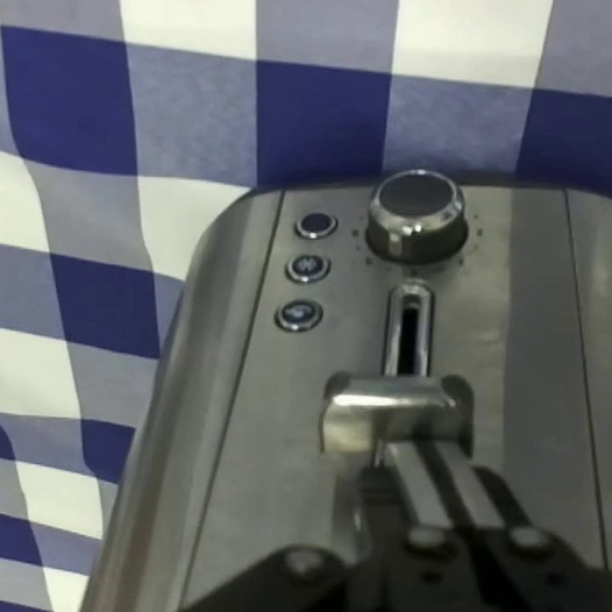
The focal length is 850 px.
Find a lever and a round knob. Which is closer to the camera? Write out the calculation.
Lever: pixel (392, 411), depth ≈ 16.7 cm
Round knob: pixel (417, 216), depth ≈ 21.2 cm
Depths: 16.7 < 21.2
Closer: lever
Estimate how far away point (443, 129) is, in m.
0.257
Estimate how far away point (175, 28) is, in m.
0.255
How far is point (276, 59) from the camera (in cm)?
25.4
